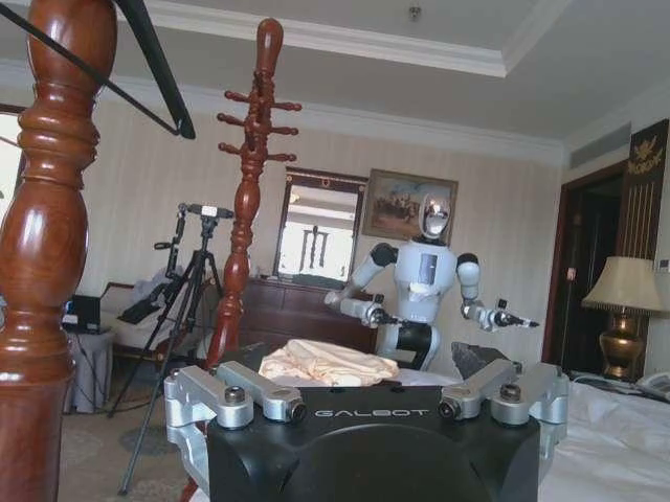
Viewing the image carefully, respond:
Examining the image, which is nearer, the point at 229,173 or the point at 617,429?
the point at 617,429

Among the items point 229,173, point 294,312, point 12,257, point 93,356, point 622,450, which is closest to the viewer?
point 12,257

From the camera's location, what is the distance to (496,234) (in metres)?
3.75

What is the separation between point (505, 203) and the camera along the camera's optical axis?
3.77 meters

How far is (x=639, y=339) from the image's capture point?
94.05 inches

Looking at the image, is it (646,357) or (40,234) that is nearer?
(40,234)

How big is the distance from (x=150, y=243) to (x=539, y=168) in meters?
3.61

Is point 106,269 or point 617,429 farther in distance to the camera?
point 106,269

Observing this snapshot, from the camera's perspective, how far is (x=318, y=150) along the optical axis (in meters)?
3.76

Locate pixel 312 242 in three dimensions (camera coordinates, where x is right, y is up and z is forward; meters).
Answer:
(-0.220, 0.125, 3.669)

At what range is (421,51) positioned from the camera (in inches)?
110.04

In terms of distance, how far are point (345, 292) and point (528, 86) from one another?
2.09 meters

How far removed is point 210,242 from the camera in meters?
3.67

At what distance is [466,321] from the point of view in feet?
12.18

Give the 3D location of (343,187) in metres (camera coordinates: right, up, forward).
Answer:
(0.059, 0.613, 3.699)

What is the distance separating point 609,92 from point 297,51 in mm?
2192

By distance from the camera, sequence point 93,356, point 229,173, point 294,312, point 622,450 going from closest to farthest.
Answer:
1. point 622,450
2. point 93,356
3. point 294,312
4. point 229,173

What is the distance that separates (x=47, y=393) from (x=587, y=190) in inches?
158.41

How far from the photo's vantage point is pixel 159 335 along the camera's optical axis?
2.92 meters

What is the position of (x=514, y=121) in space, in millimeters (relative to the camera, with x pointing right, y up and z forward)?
(1518, 1153, 3519)

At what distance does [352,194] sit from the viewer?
3699 mm

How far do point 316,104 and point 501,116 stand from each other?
1.60 metres

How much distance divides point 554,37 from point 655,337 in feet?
6.15
